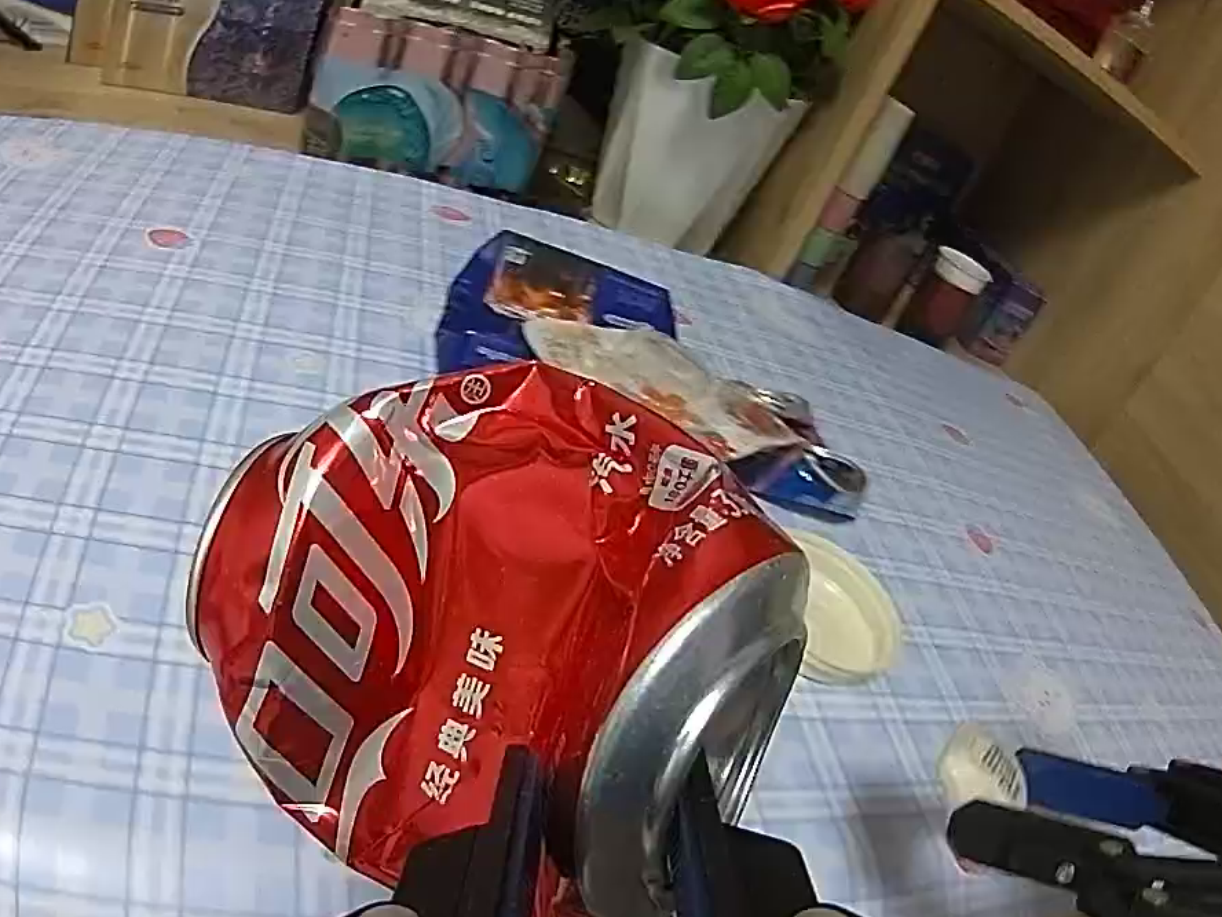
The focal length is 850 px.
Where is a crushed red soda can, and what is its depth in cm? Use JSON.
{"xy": [432, 580], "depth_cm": 12.9}
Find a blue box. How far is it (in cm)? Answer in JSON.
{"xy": [508, 281], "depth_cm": 48.4}
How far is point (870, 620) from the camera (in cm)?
41.7
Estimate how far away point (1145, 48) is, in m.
0.658
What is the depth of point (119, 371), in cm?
33.9
